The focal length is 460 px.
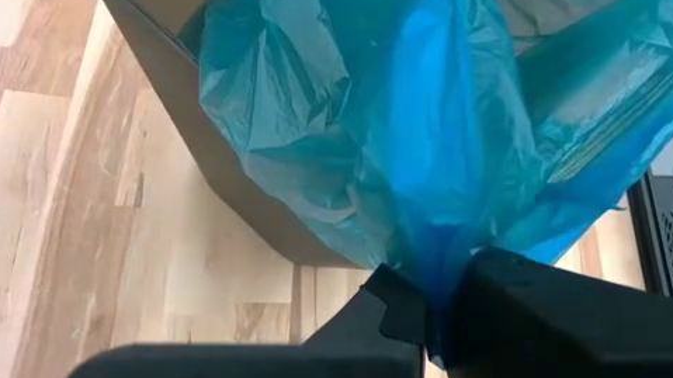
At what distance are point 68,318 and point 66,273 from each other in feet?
0.100

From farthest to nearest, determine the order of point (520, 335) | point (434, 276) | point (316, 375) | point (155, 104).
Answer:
point (155, 104) → point (434, 276) → point (520, 335) → point (316, 375)

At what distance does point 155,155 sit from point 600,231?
1.411ft

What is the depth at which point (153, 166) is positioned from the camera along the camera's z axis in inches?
14.63

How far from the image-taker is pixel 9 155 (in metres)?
0.351

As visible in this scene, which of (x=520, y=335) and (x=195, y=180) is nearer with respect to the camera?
(x=520, y=335)

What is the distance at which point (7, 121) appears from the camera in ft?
1.173

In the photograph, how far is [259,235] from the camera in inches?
14.72

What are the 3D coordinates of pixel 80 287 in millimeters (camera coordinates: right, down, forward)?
(-177, 68, 337)

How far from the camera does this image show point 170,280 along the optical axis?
350 millimetres

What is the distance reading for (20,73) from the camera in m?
0.369

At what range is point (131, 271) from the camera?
346 millimetres

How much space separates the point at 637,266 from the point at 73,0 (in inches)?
23.16

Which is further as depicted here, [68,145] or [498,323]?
[68,145]

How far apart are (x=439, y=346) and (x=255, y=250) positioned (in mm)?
299

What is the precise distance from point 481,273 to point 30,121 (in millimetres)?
388

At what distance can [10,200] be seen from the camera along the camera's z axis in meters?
0.343

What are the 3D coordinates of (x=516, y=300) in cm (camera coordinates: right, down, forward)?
(2.4, 1.5, 6.0)

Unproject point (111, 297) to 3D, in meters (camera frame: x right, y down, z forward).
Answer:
(-0.158, 0.076, 0.339)

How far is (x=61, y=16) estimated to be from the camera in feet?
1.278

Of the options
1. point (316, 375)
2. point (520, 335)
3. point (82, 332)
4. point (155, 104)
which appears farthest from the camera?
point (155, 104)

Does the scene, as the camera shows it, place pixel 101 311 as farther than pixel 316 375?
Yes

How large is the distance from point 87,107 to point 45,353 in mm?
180
